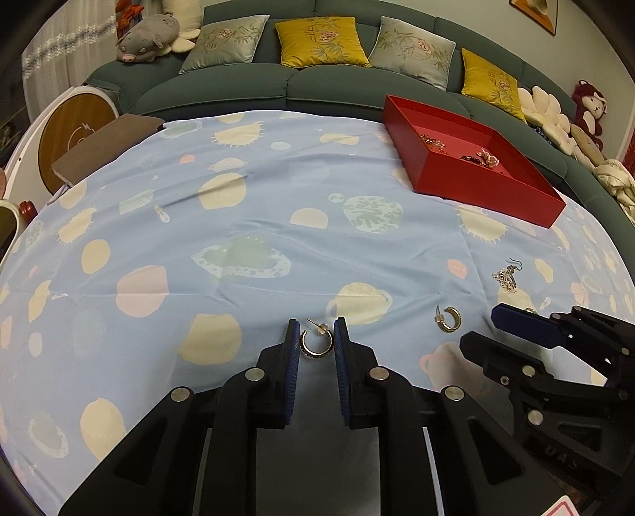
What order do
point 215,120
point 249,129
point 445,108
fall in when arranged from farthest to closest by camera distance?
point 445,108 > point 215,120 > point 249,129

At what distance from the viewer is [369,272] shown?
0.16 meters

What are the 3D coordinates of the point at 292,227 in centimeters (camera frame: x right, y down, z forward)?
(-2.0, -3.0, 18.4)

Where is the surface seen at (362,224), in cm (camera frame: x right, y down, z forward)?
(3.5, -3.4, 19.3)

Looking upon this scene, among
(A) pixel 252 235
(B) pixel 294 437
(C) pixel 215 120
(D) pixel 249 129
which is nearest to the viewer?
(B) pixel 294 437

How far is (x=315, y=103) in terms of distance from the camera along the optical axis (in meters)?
0.71

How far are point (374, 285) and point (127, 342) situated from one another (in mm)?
167

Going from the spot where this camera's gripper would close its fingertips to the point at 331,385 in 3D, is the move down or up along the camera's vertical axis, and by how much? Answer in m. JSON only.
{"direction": "down", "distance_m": 0.026}

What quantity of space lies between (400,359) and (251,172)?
0.685ft

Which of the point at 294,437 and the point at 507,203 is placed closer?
the point at 294,437

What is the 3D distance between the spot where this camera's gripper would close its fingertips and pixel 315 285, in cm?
3.3

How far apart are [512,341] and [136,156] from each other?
0.47 metres

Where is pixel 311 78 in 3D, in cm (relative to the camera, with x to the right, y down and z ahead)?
(-2.8, -67.4, 69.5)

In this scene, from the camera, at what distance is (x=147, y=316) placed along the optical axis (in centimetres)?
12.9

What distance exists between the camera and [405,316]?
145mm

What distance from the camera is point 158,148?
265 mm

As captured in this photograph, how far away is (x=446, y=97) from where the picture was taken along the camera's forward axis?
731 mm

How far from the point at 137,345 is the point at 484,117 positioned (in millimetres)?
1184

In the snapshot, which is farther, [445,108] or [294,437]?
[445,108]

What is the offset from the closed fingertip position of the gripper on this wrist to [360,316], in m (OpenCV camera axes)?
(0.025, -0.006, 0.013)

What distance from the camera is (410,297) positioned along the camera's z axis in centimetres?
15.4

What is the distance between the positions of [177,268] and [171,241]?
29 millimetres

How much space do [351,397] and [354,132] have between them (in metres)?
0.34

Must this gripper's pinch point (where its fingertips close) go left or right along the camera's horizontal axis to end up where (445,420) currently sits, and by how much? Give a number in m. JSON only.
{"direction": "right", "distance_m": 0.038}

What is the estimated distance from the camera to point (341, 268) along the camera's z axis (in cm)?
16.4

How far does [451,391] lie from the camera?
0.214 ft

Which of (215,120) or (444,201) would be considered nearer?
(444,201)
